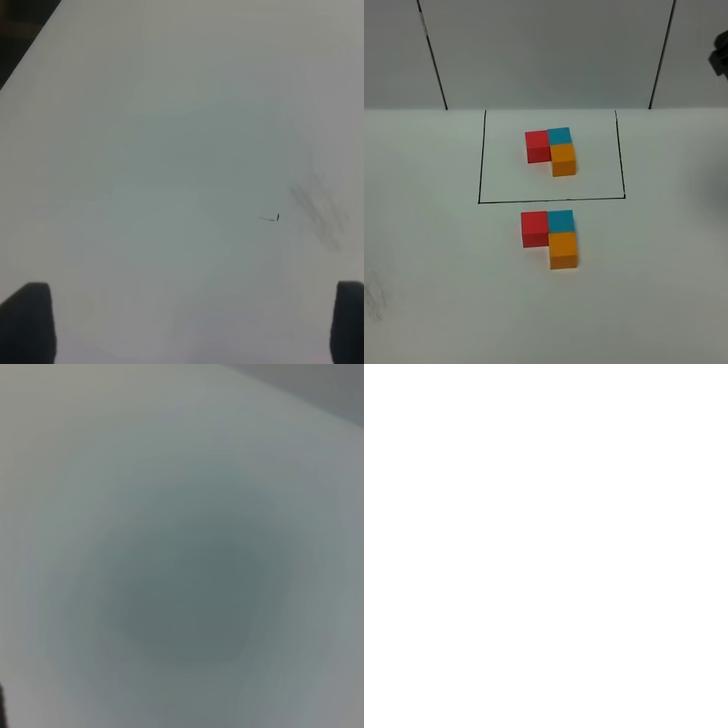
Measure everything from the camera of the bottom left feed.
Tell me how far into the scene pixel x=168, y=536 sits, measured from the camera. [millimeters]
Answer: 439
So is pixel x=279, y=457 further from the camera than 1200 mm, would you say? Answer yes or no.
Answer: No
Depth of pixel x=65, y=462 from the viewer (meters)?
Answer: 0.424
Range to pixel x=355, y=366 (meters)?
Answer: 0.461
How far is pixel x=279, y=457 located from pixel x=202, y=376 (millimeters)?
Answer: 92
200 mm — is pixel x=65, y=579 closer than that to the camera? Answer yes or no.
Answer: No
